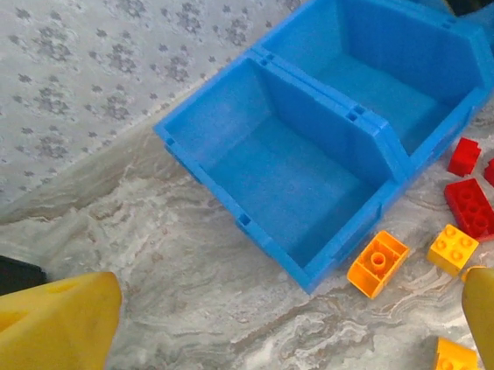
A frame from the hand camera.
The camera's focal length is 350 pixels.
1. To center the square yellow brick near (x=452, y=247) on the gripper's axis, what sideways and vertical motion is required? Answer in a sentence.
It's 0.155 m to the right and 0.141 m down in the gripper's frame.
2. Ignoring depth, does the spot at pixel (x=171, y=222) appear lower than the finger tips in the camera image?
No.
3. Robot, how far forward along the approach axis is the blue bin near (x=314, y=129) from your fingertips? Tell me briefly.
That'd be 0.328 m.
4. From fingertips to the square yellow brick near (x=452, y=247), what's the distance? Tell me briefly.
Roughly 0.281 m.
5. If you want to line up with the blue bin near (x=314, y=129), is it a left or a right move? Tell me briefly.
Pretty sure it's right.
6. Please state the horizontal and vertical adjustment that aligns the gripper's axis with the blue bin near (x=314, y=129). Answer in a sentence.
It's 0.031 m to the right and 0.076 m down in the gripper's frame.
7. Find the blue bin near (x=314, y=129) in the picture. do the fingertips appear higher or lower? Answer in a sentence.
In the picture, the fingertips appear lower than the blue bin near (x=314, y=129).
